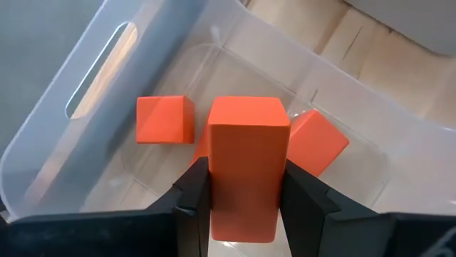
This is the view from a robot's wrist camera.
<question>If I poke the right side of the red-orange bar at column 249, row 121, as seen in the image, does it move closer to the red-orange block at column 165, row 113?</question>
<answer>yes</answer>
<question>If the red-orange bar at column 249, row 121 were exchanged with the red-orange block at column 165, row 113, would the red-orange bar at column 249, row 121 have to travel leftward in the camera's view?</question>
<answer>yes</answer>
